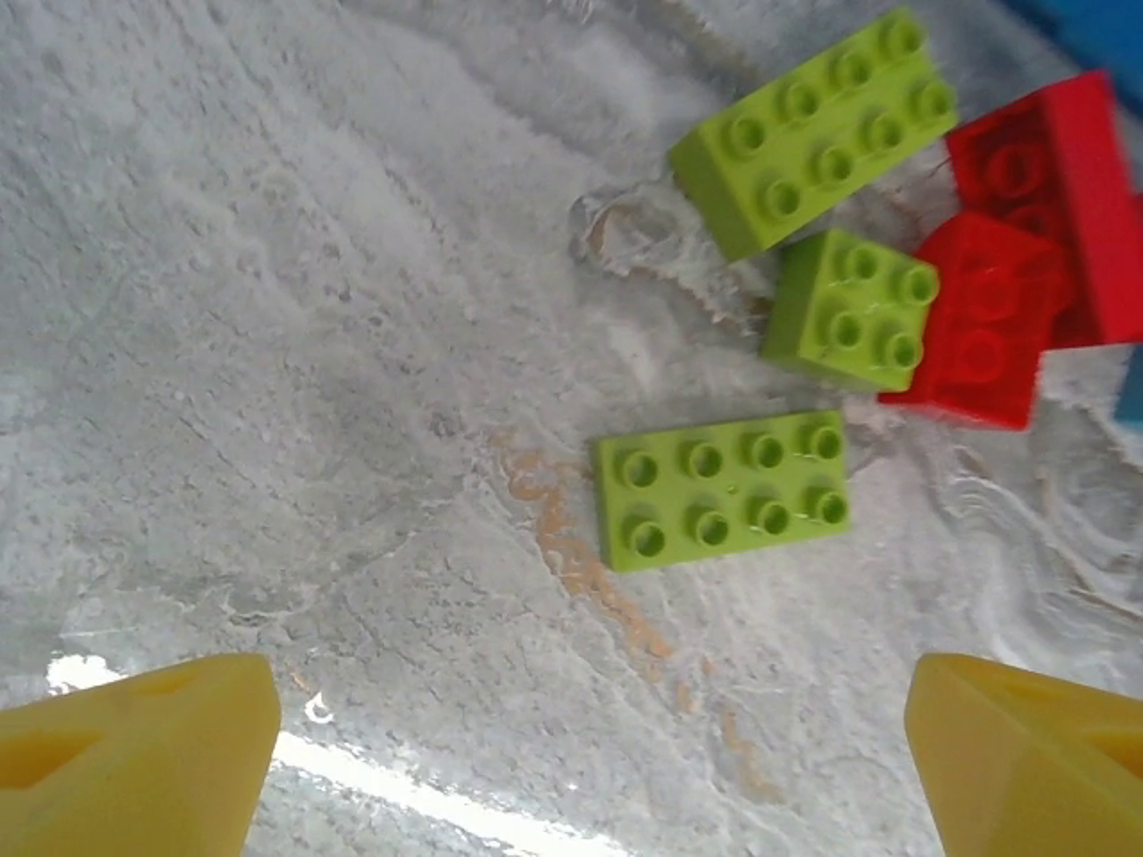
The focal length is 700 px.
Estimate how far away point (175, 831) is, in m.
0.073
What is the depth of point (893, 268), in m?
0.167
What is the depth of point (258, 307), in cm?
15.0
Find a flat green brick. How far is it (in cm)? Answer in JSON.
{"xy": [724, 490], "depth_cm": 16.8}
